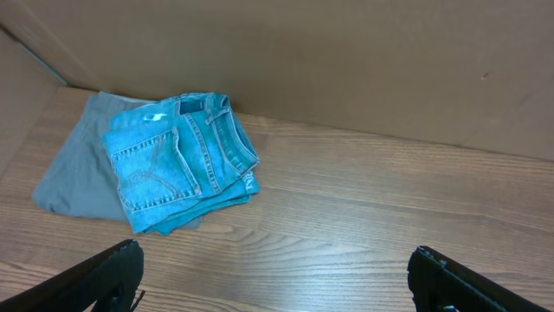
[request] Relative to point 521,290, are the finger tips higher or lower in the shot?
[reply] The finger tips are higher in the shot.
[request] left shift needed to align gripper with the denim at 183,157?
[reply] yes
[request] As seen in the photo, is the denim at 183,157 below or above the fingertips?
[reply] The denim at 183,157 appears above the fingertips in the photo.
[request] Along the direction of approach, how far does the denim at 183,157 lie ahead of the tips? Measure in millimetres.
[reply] Still 366 mm.
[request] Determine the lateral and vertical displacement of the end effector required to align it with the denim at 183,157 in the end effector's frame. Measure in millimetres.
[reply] Move the gripper 164 mm left and 143 mm down.
